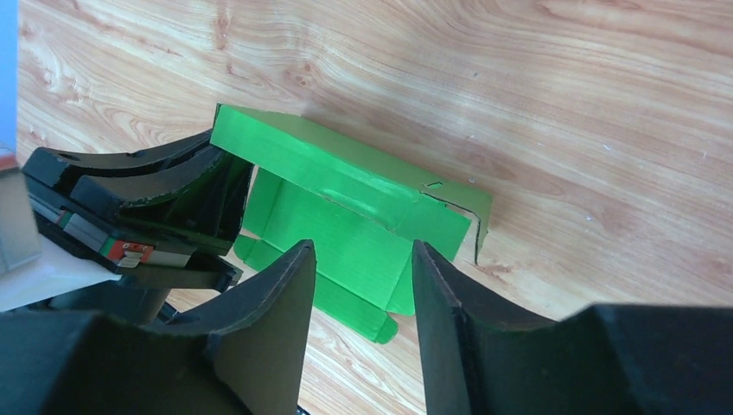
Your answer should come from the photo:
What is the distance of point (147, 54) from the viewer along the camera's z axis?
34.9 cm

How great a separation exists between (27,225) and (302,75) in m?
0.204

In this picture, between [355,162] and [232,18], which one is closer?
[355,162]

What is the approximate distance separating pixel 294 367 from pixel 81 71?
1.494ft

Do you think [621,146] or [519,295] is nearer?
[621,146]

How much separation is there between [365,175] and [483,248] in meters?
0.109

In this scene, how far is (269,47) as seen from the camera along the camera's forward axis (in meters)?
0.287

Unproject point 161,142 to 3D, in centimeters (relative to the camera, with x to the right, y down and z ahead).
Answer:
(-19.7, -6.2, 36.0)

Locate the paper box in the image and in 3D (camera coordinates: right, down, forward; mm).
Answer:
(346, 203), at (-8, -1, 178)

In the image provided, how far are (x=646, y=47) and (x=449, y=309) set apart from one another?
19.5cm

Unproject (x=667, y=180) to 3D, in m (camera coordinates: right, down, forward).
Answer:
(0.159, -0.013, 0.191)

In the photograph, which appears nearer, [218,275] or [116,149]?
[218,275]

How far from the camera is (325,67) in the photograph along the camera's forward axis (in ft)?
0.879

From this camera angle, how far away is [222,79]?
1.027 ft

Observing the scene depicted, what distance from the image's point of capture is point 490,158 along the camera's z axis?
0.228 m

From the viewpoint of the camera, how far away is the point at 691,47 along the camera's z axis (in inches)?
7.05

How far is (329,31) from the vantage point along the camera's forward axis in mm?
262

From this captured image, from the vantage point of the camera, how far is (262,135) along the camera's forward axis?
19.7cm
